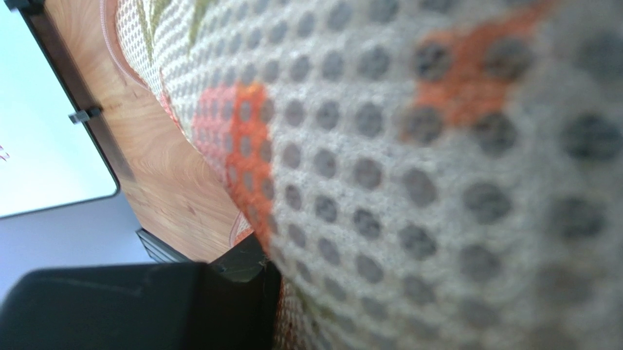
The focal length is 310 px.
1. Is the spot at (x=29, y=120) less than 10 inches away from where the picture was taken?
No
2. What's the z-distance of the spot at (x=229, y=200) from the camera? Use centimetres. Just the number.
28.5
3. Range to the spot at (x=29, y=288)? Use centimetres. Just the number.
3.3
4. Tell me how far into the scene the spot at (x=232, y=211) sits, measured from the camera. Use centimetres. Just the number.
29.3
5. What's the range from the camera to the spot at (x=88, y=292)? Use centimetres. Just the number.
3.3
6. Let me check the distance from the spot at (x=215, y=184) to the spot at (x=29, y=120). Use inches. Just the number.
14.6
